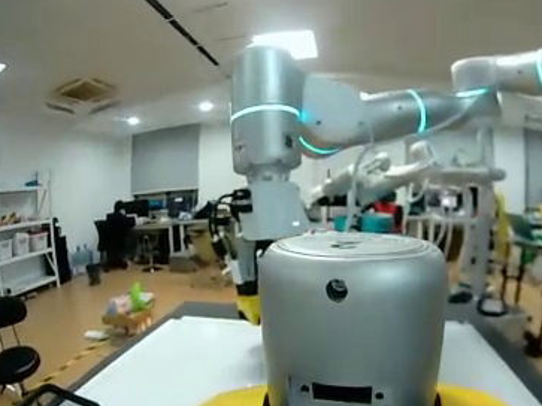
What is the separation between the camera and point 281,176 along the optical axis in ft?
1.437

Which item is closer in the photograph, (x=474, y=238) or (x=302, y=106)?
(x=302, y=106)

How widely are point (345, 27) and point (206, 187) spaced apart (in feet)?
11.599

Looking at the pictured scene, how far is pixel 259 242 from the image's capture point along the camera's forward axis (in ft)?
1.407

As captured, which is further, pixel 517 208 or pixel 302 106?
pixel 517 208

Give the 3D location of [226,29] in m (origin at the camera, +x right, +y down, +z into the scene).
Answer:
(-0.528, -1.653, 2.698)

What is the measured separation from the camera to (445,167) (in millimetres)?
1678

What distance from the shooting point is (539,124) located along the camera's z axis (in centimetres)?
340.7

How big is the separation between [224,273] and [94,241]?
2771 millimetres

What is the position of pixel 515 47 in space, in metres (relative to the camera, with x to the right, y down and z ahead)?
(2.249, -1.731, 2.196)

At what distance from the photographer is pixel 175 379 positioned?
37.4 cm

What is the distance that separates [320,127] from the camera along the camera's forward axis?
0.463m

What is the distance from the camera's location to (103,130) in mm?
5237

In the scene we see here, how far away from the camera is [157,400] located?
1.056ft

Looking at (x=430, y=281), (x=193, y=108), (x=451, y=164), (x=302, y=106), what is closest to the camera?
(x=430, y=281)

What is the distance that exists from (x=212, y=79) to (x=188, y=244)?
2613mm

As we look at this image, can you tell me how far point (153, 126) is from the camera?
552.3 cm

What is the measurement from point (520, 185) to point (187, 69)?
4.919m

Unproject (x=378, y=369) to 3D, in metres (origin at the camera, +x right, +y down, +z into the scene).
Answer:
(0.022, 0.037, 0.060)

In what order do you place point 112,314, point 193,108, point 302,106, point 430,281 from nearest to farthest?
point 430,281, point 302,106, point 112,314, point 193,108

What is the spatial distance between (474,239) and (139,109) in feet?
15.990

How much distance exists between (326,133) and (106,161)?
19.235 feet

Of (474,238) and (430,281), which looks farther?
(474,238)
